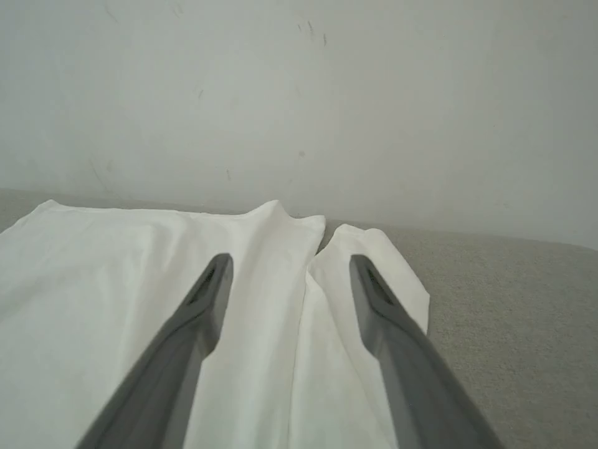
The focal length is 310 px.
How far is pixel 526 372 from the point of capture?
0.214m

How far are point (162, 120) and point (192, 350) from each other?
48.9 centimetres

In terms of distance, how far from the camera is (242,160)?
497 millimetres

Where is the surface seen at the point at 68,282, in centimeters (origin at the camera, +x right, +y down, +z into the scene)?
(-20.2, 5.1, 26.1)

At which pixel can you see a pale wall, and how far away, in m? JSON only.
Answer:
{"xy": [294, 93], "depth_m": 0.426}

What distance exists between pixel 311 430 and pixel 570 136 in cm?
48.0

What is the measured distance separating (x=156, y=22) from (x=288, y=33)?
0.181 meters

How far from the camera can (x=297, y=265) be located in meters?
0.287

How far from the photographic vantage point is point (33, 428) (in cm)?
16.7

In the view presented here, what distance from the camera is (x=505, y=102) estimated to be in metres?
0.391

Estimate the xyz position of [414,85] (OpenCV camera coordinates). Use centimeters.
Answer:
(14.9, -18.0, 39.7)

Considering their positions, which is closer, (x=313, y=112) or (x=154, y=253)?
(x=154, y=253)

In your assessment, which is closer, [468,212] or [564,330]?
[564,330]

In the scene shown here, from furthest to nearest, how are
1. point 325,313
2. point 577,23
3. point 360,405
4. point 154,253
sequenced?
point 577,23 > point 154,253 > point 325,313 > point 360,405

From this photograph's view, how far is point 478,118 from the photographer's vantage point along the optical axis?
1.336 feet

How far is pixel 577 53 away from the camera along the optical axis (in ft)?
1.141

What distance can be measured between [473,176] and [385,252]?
0.243 meters

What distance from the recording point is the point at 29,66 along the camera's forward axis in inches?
18.10
